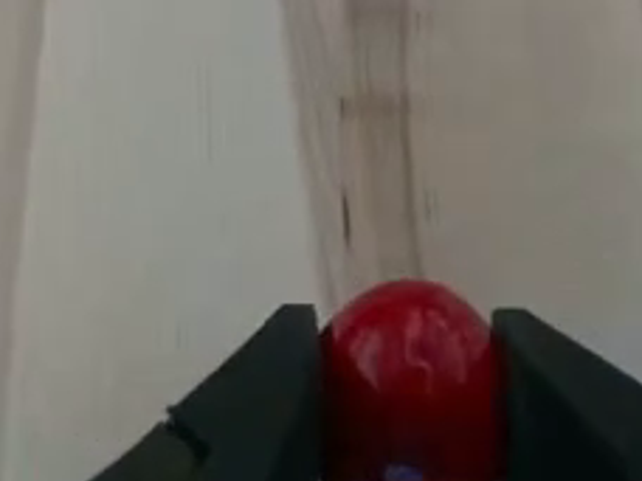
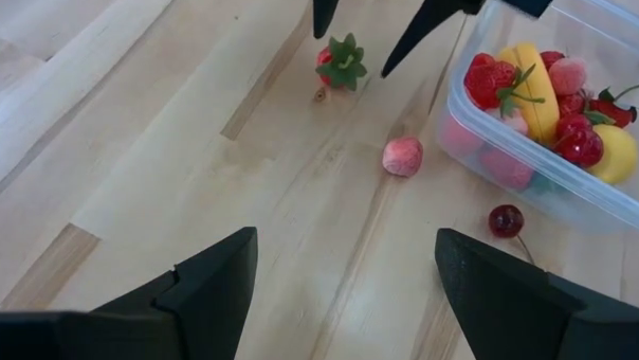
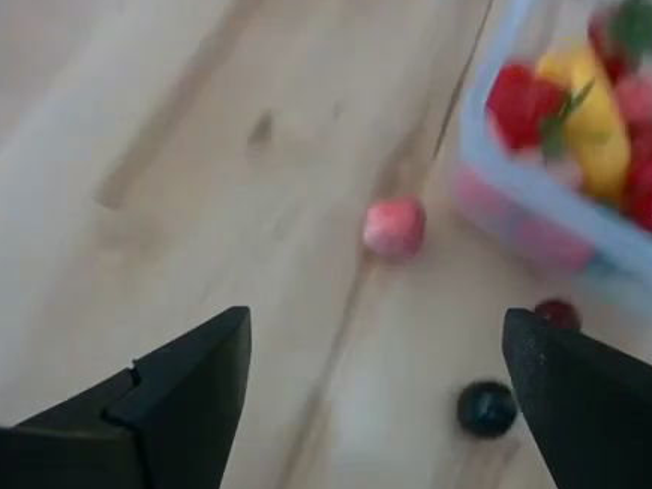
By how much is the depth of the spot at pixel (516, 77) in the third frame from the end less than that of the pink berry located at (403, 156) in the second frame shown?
10.6 cm
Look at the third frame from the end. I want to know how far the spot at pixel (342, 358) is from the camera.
9.8 cm
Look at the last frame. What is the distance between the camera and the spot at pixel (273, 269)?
21.2 cm
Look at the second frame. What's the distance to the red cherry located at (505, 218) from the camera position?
23.1 cm
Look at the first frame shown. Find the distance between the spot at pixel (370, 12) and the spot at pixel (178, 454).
8.1 cm
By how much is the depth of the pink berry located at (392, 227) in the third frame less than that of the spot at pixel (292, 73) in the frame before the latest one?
6.4 cm
